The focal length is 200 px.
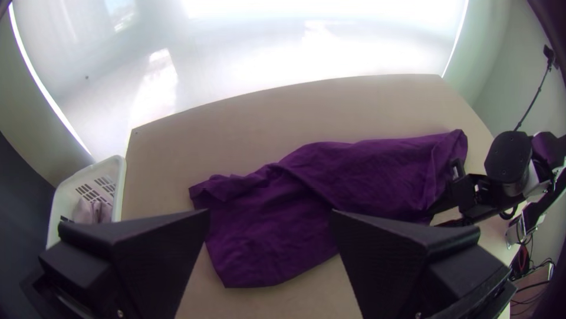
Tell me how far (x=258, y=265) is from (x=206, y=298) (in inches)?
4.20

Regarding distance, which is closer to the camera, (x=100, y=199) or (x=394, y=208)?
(x=394, y=208)

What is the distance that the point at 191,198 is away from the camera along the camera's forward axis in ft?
1.169

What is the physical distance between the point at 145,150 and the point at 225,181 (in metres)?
0.264

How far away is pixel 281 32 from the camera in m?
0.524

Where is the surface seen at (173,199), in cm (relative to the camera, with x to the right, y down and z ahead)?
(-18.6, 7.1, 36.4)

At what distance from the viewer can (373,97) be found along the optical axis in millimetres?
503

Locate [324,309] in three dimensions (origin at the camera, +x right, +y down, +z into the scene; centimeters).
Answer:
(8.4, 22.1, 24.2)

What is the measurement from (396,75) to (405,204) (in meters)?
0.526

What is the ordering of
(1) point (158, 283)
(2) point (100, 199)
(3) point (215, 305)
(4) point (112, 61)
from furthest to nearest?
(2) point (100, 199) → (4) point (112, 61) → (3) point (215, 305) → (1) point (158, 283)

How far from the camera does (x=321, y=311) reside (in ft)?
0.793

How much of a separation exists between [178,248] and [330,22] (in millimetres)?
699

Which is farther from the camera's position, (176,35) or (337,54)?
(337,54)

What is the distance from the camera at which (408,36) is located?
1.878ft

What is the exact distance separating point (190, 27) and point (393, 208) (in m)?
0.638

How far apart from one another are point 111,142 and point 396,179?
0.943 m

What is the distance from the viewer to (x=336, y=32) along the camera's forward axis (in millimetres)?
549

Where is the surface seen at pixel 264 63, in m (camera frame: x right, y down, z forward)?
(-0.014, -0.319, 0.596)

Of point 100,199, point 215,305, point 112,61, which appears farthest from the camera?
point 100,199

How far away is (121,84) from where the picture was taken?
492mm

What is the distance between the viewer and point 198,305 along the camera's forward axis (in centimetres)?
25.4

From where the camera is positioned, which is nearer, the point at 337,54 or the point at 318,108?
the point at 318,108

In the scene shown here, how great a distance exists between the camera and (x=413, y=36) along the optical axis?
574 mm
